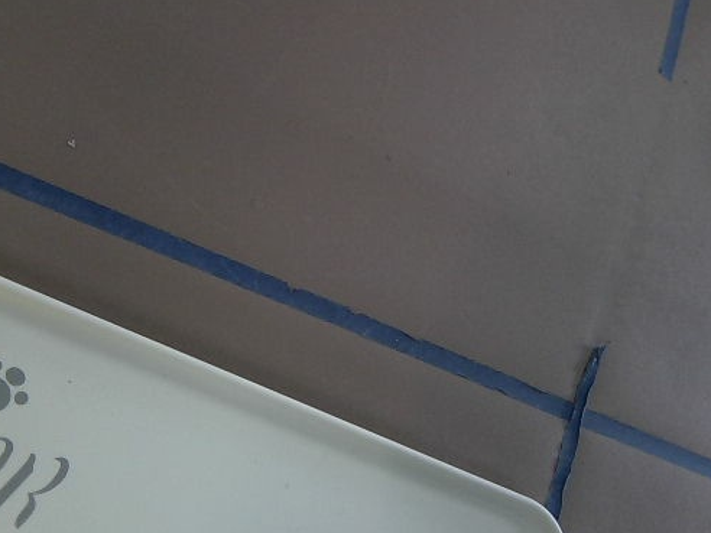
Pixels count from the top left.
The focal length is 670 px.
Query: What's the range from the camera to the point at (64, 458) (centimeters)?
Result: About 25.5 centimeters
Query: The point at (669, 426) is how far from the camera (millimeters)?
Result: About 370 millimeters
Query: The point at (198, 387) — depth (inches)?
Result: About 10.9 inches
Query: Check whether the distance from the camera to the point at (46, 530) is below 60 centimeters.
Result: Yes
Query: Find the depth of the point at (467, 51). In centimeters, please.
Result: About 35.4 centimeters
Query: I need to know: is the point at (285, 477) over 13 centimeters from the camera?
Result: Yes
